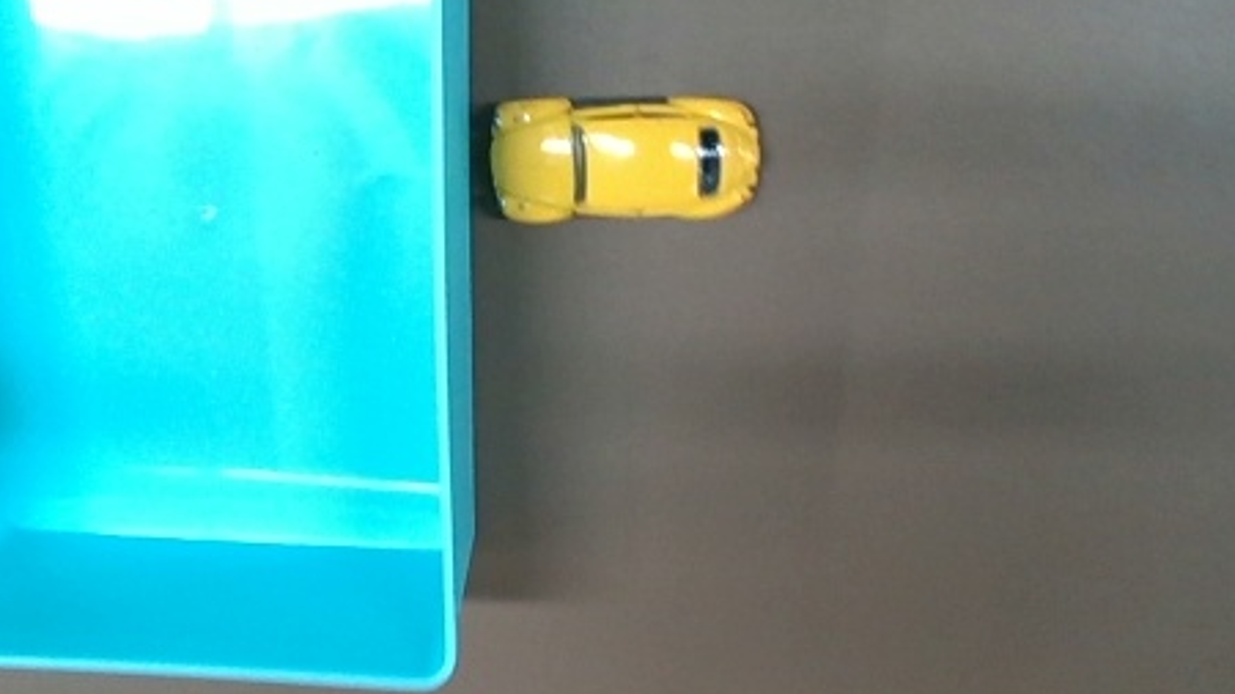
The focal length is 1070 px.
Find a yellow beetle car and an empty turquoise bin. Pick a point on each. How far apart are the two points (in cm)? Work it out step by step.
Yellow beetle car: at (621, 163), depth ≈ 40.9 cm
Empty turquoise bin: at (451, 338), depth ≈ 38.0 cm
Gap across the image ≈ 9.3 cm
Depth gap = 40.9 − 38.0 = 2.9 cm
Total distance = √(gap across the image² + depth gap²) = √(9.3² + 2.9²) = 9.7 cm
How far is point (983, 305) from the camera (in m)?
0.454
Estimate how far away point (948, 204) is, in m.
0.439
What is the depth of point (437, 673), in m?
0.412
